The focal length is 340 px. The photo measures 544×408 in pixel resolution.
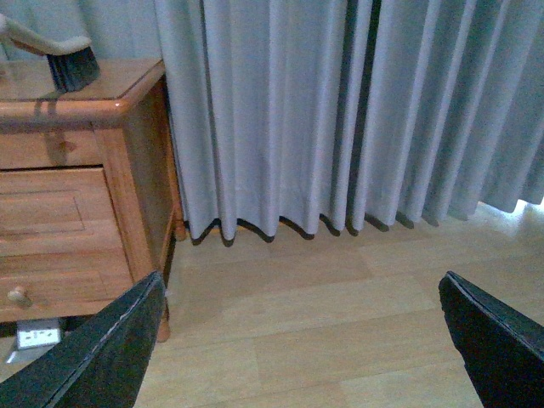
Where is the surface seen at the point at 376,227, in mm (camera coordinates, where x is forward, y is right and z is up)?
(1142, 351, -66)

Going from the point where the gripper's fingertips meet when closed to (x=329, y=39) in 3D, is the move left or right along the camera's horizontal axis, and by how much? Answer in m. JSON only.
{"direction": "right", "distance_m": 0.115}

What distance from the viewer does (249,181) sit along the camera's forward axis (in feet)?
2.95

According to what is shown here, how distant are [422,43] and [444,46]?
0.08 metres

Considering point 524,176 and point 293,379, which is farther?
point 524,176

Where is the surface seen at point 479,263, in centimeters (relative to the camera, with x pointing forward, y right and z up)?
(98.6, 61.0, -16.2)

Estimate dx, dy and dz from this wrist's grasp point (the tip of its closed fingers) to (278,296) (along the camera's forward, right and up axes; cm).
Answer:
(79.0, 0.9, -21.0)

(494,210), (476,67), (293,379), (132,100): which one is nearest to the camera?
(132,100)

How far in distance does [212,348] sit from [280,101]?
22.75 inches

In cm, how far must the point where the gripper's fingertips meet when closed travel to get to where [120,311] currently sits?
4.8

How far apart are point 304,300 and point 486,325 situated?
825 mm

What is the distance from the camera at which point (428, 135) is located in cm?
90.0

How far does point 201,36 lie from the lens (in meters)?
0.75

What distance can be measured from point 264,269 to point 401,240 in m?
0.45

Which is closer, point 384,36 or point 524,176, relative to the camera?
point 384,36

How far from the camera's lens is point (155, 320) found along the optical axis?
9.6 cm

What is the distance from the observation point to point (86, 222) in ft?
1.81

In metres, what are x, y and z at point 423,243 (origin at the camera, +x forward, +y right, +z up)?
(1.068, 0.480, -0.113)

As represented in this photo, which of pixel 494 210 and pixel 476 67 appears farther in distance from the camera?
pixel 494 210

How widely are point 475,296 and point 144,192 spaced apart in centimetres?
59.0

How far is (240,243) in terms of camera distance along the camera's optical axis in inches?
42.23

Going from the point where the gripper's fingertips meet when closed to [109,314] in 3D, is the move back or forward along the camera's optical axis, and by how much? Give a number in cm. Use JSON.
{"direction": "back", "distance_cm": 2.2}

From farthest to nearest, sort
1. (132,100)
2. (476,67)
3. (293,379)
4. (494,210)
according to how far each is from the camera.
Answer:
(494,210) > (476,67) > (293,379) > (132,100)

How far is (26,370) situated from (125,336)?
0.063ft

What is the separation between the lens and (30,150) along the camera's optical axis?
0.49m

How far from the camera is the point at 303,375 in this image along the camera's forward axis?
2.253ft

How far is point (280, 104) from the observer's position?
2.584 feet
